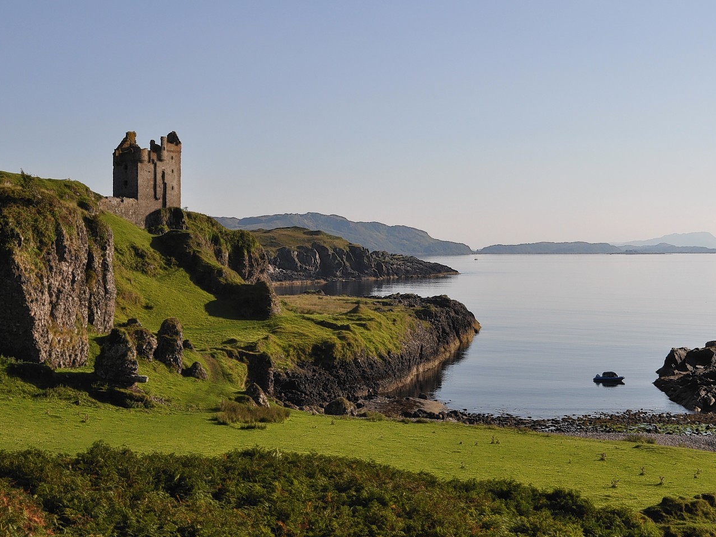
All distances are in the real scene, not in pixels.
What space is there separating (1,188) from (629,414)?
71.0 m

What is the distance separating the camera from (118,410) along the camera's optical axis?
41439 millimetres

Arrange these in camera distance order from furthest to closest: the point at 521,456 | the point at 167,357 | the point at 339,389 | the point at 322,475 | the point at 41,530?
the point at 339,389
the point at 167,357
the point at 521,456
the point at 322,475
the point at 41,530

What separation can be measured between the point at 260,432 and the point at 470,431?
58.9 feet

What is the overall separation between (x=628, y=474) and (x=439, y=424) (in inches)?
704

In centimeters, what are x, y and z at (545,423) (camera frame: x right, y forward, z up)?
(2095, 7223, -1737)

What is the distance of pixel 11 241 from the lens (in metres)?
43.0

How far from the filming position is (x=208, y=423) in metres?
41.2

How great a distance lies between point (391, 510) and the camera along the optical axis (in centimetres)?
2532

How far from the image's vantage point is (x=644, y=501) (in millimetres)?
31523

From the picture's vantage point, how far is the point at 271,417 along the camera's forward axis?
4557 centimetres

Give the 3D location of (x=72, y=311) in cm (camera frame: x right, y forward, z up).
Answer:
(-2202, 4870, -336)

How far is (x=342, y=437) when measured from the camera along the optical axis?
41832mm

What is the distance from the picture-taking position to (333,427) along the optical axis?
150 ft

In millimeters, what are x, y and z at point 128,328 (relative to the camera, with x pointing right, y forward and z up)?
(-19080, 52647, -5014)

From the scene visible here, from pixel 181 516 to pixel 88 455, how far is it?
699 centimetres

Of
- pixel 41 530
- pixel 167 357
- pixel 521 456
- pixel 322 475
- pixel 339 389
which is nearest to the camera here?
pixel 41 530

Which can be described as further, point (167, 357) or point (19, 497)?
point (167, 357)

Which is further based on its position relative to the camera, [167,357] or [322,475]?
[167,357]

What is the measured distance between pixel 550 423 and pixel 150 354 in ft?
149

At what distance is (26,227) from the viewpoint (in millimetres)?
44591

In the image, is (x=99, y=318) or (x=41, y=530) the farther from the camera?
(x=99, y=318)

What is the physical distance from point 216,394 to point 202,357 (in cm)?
880
